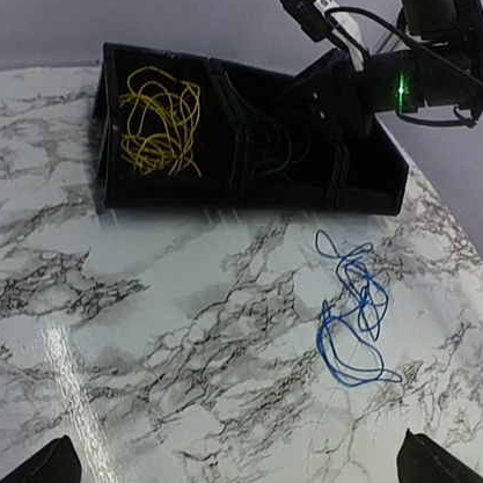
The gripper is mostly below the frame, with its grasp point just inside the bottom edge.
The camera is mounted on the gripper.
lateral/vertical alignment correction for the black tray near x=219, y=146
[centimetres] left: 1.7 cm and up: 3.6 cm
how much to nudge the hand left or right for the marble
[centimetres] left: 15.4 cm
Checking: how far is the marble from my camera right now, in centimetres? 25.9 cm
